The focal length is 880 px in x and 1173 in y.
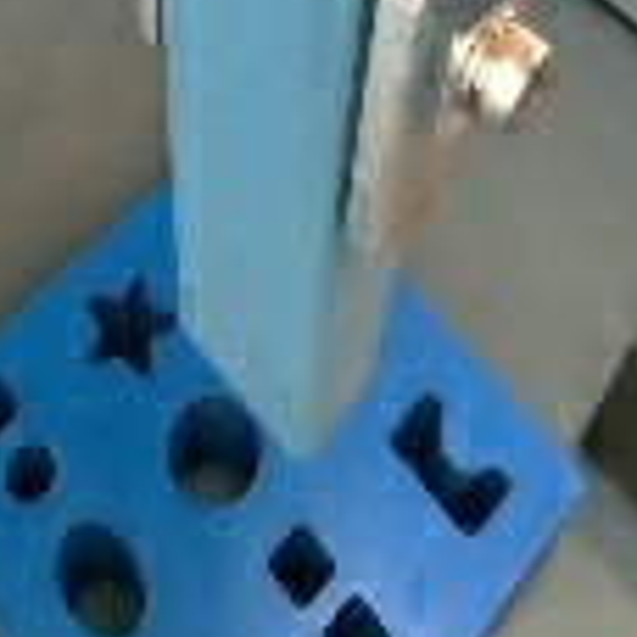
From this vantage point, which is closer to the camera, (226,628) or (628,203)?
(226,628)

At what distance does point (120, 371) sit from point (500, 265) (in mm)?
230

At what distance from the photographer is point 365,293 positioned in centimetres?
16.6

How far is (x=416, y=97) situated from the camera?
0.386 ft

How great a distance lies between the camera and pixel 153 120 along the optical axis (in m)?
0.506

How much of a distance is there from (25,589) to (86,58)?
0.223 meters

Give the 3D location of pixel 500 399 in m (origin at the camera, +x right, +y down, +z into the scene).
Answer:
(0.083, 0.028, 0.419)

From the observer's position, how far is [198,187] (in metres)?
0.165

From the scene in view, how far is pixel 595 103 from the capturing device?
0.580m

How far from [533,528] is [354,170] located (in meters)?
0.290

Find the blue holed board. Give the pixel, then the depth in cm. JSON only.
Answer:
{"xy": [248, 533], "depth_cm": 37.9}

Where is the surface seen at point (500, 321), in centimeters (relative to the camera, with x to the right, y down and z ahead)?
(10.0, 0.1, 49.9)

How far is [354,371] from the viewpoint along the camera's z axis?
18.3 centimetres

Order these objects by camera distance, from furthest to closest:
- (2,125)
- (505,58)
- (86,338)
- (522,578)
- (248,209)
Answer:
(2,125), (86,338), (522,578), (248,209), (505,58)

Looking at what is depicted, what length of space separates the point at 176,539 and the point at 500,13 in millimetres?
289

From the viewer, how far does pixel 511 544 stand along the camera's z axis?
0.390 meters

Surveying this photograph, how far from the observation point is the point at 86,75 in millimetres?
471

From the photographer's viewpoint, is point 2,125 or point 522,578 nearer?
point 522,578
